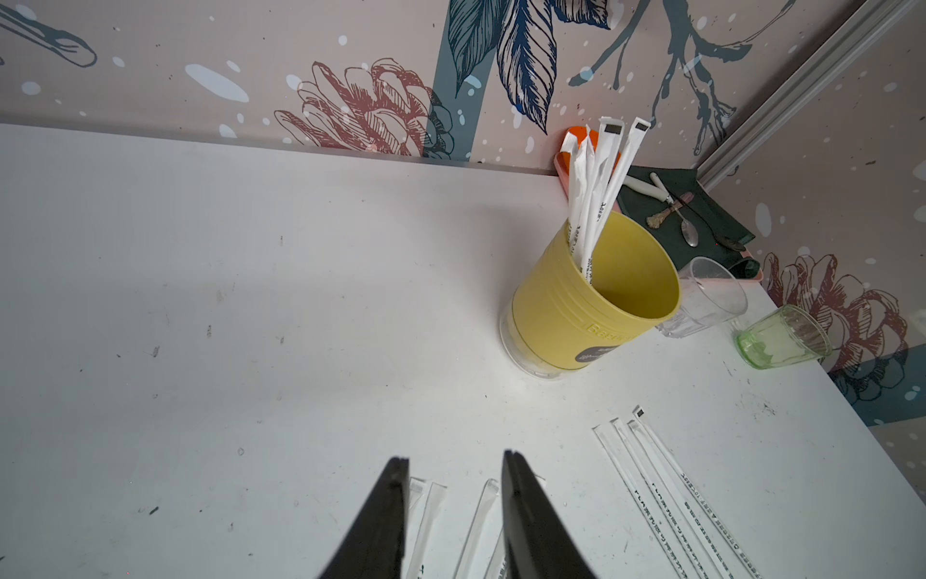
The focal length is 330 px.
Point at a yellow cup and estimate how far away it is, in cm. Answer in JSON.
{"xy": [567, 320], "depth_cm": 28.5}
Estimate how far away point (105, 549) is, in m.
0.22
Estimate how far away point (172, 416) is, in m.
0.27
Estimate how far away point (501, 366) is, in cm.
37.2
